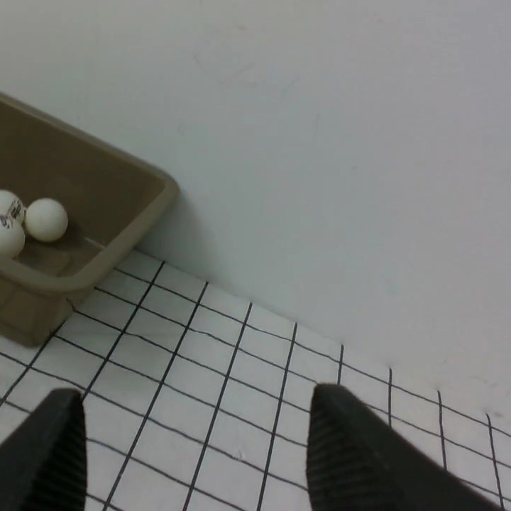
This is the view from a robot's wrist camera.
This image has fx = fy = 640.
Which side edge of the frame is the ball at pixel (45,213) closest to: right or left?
left
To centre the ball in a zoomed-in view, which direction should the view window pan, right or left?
left
